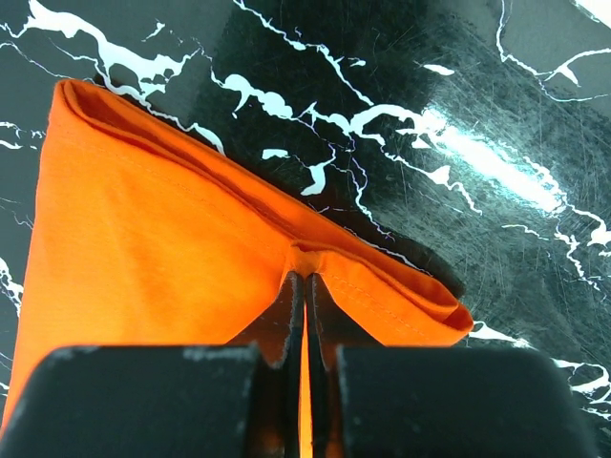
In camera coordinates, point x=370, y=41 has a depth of 0.129 m.
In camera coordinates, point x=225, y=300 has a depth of 0.191 m.
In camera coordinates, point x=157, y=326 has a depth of 0.206 m.
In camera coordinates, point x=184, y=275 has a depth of 0.186 m.
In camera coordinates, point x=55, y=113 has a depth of 0.149 m.
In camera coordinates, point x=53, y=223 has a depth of 0.181 m.
